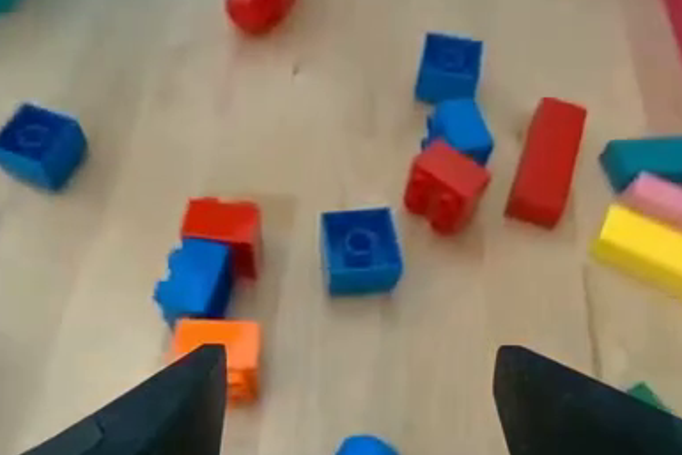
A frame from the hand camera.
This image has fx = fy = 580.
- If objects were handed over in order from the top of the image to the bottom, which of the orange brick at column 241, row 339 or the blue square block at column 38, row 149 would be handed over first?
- the blue square block
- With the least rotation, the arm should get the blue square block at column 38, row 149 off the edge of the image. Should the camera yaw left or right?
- right
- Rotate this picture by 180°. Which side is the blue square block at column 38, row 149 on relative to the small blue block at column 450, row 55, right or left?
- right
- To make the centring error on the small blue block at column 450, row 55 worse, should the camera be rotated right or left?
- left
